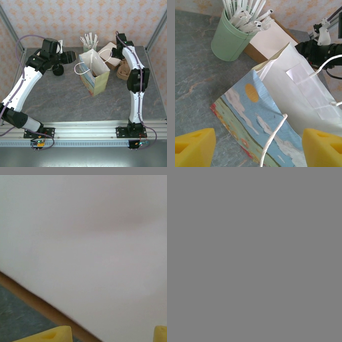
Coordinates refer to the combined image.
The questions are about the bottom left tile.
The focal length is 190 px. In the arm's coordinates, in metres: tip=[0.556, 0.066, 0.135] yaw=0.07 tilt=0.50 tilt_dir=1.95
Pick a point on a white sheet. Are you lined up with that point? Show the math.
White sheet: pixel (110, 233)
Where the gripper would land: (124, 308)
Gap right in the picture ≈ -0.012 m
Gap up in the picture ≈ 0.059 m
Picture right, in the arm's axes = (cos(yaw), sin(yaw)) = (cos(0.07), sin(0.07)) = (0.998, 0.070)
Picture up, in the arm's axes = (-sin(yaw), cos(yaw)) = (-0.070, 0.998)
Move = gap right × picture right + gap up × picture up = -0.012 × (0.998, 0.070) + 0.059 × (-0.070, 0.998) = (-0.016, 0.058) m
New position = tip + move = (0.556, 0.066) + (-0.016, 0.058) = (0.540, 0.124) m
Distance to move = √((-0.016)² + 0.058²) = 0.060 m
Lined up (within 0.02 m)? 0.060 ≥ 0.02, so no
